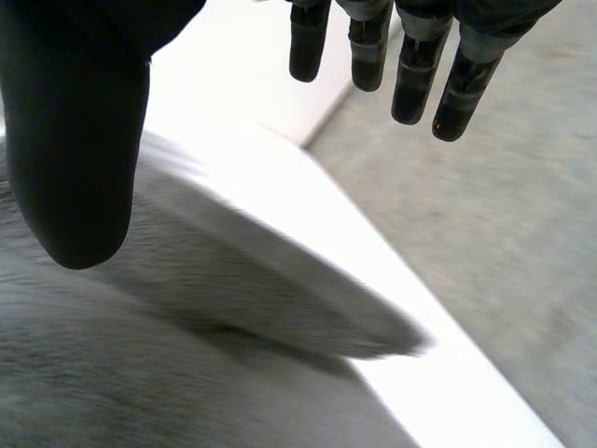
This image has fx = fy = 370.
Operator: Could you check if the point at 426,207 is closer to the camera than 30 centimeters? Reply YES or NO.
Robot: NO.
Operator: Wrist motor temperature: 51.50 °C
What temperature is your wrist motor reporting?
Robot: The wrist motor is reporting 51.50 °C.
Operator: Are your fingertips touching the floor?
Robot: No, your fingertips are up in the air, away from the floor.
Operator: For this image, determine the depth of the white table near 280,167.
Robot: Around 61.4 centimeters.
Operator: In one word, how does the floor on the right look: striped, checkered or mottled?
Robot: Mottled
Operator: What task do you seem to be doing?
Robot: You seem to be moving your hand over a soft-looking grey item on a white surface, perhaps to handle it.
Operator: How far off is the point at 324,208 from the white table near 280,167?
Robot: Around 10.1 centimeters.
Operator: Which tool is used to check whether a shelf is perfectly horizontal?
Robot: A spirit level
